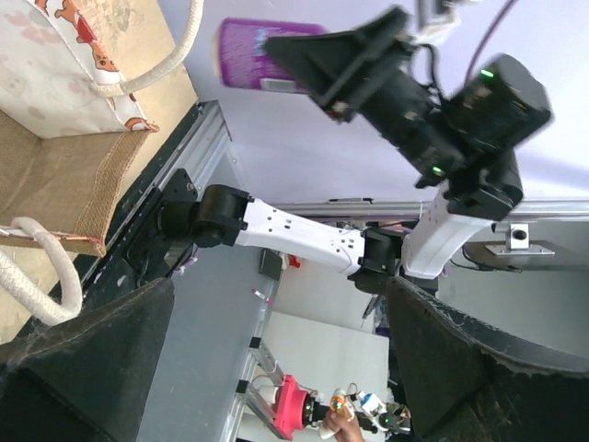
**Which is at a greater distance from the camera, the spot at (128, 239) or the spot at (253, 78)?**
I'd go with the spot at (128, 239).

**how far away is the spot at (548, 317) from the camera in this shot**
Depth: 259.4 cm.

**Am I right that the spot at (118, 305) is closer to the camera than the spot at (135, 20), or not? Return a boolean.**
True

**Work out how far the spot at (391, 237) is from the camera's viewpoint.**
Around 58.1 cm.

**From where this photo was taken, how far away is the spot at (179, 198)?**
Close to 62.6 cm.

